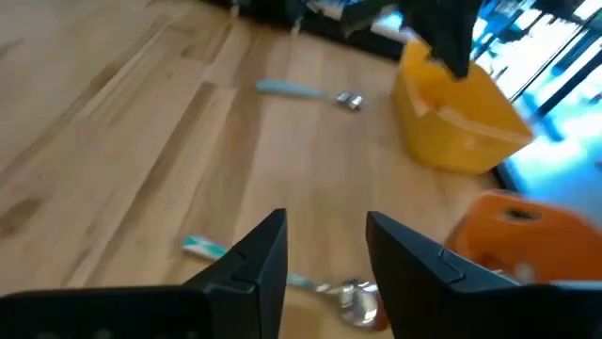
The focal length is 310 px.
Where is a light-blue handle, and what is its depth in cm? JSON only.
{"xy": [266, 86], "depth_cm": 40.3}
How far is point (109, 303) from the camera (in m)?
0.033
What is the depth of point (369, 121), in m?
0.425
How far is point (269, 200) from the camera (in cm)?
29.2
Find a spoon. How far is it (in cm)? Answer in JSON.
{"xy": [356, 296], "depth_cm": 25.2}
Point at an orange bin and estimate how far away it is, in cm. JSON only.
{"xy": [528, 239], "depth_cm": 29.8}
